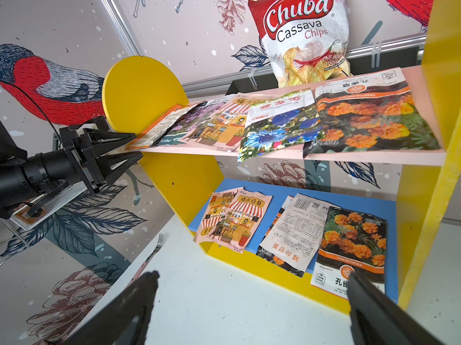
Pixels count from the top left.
(1) With 56 centimeters more along my pointing direction, would I still be short of the bag seen at (x=303, y=28)?
Solution: Nope
(2) L/R offset to the bag seen at (x=303, y=28) from the tips (centimeters)? Round it.
Solution: right by 10
